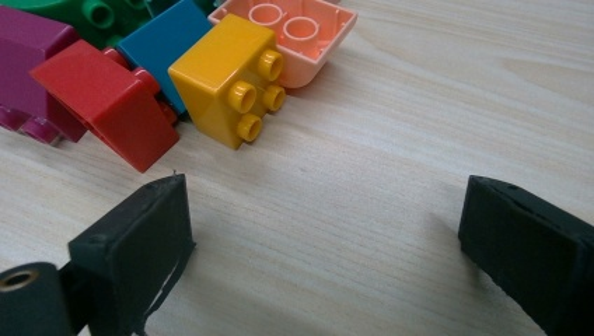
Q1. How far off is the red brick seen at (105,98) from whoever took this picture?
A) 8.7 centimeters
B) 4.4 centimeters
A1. A

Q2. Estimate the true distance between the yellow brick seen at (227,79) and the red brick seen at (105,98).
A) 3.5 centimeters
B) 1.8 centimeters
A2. A

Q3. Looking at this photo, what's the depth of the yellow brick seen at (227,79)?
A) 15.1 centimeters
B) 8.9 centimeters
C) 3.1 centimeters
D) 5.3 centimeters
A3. B

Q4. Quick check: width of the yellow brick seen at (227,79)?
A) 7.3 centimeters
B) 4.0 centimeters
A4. B

